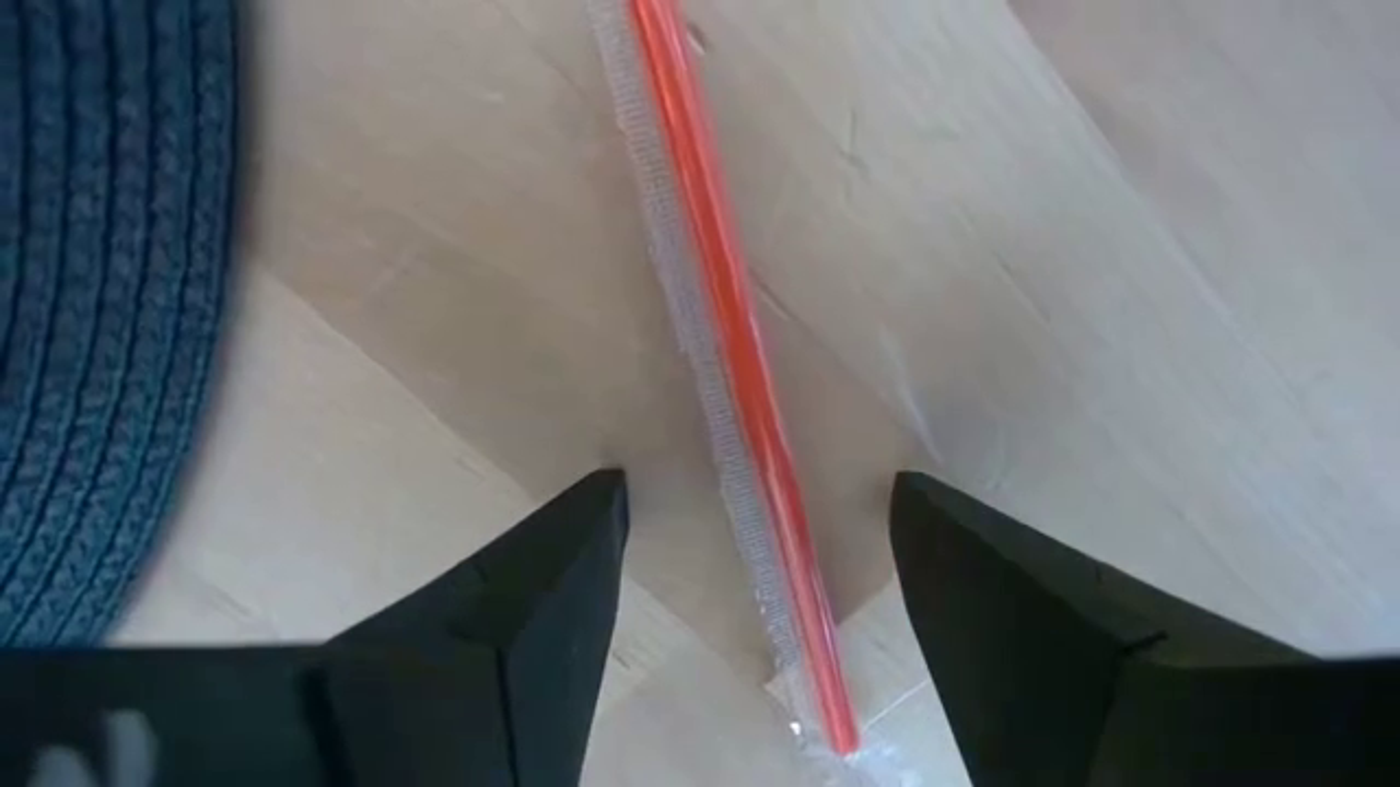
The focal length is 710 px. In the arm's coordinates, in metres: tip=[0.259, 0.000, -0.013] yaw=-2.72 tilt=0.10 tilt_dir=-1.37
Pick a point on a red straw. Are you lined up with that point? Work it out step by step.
Red straw: at (736, 370)
Where the gripper would land: (763, 490)
Gap right in the picture ≈ -0.005 m
Gap up in the picture ≈ 0.021 m
Picture right, in the arm's axes = (cos(yaw), sin(yaw)) = (cos(-2.72), sin(-2.72)) = (-0.912, -0.409)
Picture up, in the arm's axes = (-sin(yaw), cos(yaw)) = (0.409, -0.912)
Move = gap right · picture right + gap up · picture up = -0.005 · (-0.912, -0.409) + 0.021 · (0.409, -0.912) = (0.013, -0.017) m
New position = tip + move = (0.259, 0.000) + (0.013, -0.017) = (0.272, -0.017) m
Length of the move = √(0.013² + (-0.017)²) = 0.021 m
Lined up (within 0.02 m)? 0.021 ≥ 0.02, so no
